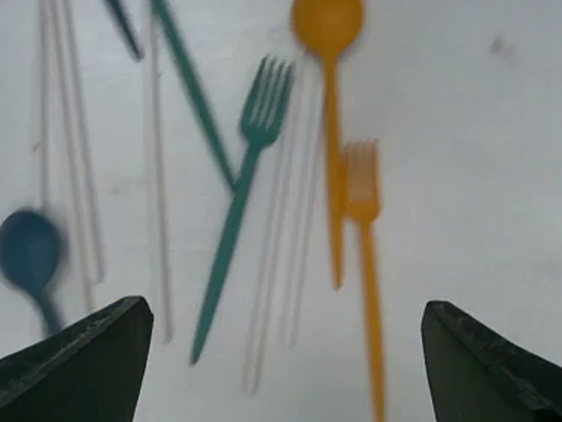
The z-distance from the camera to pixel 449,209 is 34 cm.
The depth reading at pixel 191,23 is 33 cm.
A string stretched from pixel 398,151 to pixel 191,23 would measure 14 cm.
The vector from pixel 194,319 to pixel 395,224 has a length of 13 cm.
